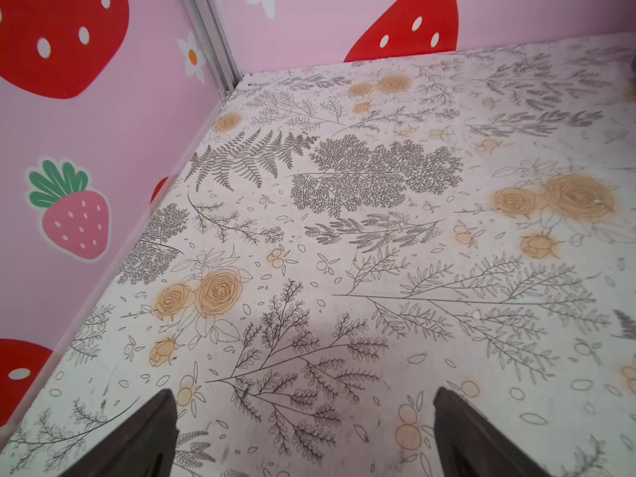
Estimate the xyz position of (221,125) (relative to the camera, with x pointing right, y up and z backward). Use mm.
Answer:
(-129, 140, -356)

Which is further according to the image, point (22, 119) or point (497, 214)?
point (22, 119)

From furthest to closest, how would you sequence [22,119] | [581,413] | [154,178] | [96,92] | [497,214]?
[154,178], [96,92], [22,119], [497,214], [581,413]

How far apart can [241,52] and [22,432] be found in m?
0.481

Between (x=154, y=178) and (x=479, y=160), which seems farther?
(x=154, y=178)

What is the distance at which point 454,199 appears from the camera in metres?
0.216

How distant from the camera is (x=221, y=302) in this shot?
20.3 centimetres

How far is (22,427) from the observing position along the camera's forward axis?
6.99 inches

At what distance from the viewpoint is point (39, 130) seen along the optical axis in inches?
9.49

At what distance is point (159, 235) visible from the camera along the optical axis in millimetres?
261

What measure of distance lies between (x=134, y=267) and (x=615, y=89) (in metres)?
0.457

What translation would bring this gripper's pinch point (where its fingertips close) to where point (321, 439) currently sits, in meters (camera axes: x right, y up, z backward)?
(0.005, -0.050, -0.050)

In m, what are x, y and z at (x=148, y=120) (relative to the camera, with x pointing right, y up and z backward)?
(-0.216, 0.140, -0.338)

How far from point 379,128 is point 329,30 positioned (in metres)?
0.199

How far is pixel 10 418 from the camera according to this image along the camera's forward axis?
0.645ft

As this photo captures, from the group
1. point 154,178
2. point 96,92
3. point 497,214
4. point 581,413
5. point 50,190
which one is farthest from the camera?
point 154,178

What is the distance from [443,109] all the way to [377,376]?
0.252 meters

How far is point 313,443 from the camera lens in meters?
0.143

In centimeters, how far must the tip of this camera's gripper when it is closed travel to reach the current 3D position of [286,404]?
7.6

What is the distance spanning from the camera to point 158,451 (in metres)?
0.071

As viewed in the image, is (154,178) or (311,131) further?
(154,178)

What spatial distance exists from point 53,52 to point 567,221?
1.472 feet

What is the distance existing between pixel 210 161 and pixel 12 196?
17.2 centimetres

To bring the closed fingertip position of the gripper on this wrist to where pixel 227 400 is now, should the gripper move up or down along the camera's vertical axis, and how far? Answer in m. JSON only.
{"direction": "down", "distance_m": 0.042}

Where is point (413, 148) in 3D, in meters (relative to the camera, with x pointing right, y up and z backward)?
(0.089, 0.078, -0.256)

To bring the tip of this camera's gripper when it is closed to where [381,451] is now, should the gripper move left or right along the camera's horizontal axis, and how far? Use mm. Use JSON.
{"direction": "right", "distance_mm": 36}

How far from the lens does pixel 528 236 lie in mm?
187
